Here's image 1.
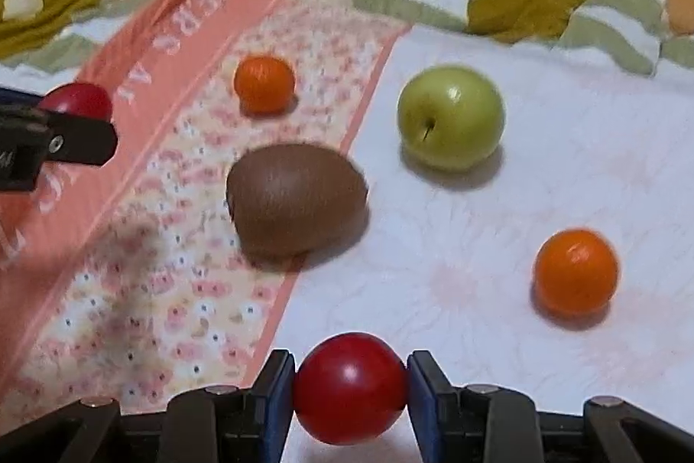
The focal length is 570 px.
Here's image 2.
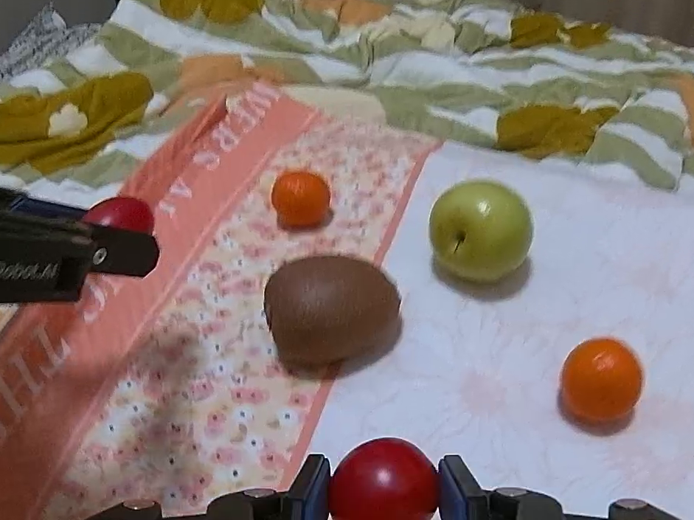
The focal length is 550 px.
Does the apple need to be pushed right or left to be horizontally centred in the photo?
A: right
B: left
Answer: B
